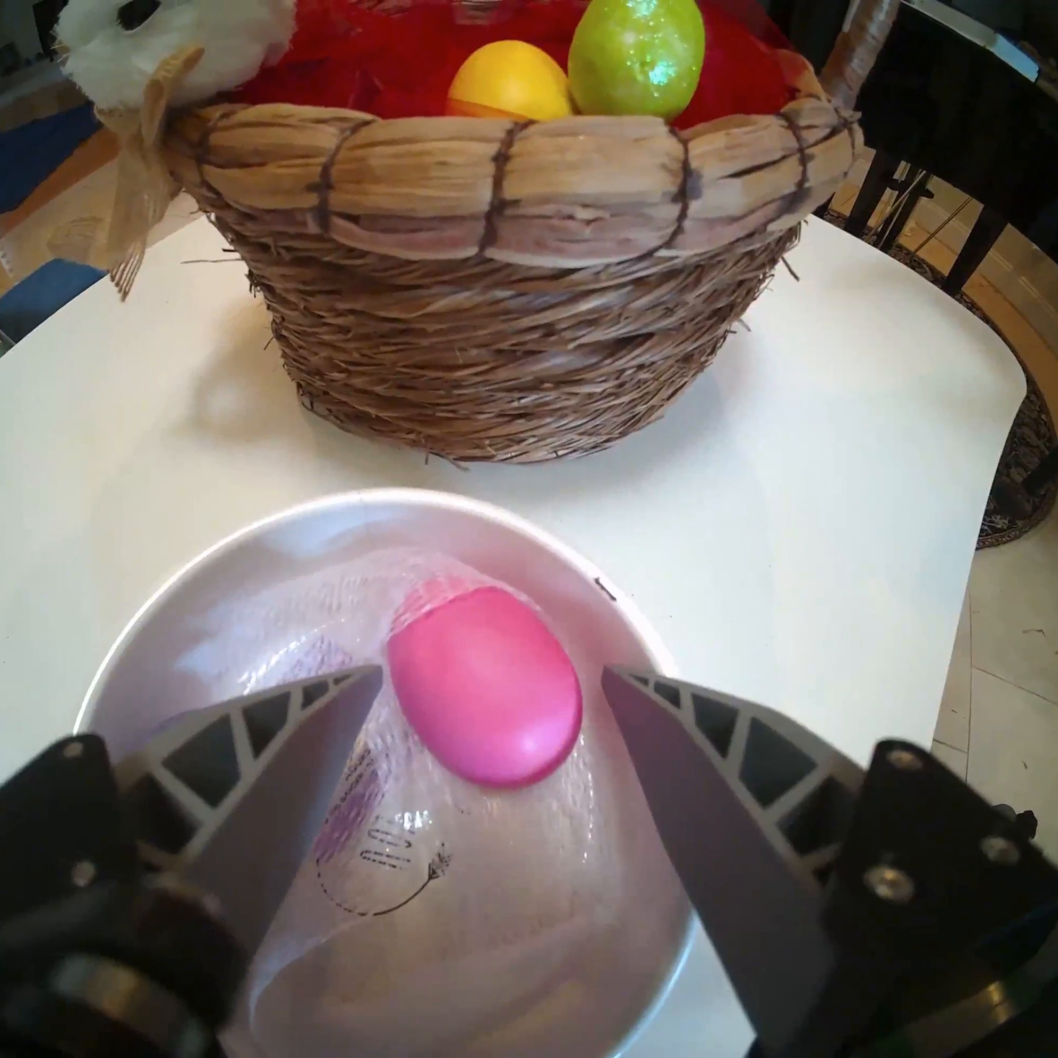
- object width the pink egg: 4.3 cm
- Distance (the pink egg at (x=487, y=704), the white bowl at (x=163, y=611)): 8.3 cm
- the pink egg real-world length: 6.2 cm
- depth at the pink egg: 11.7 cm
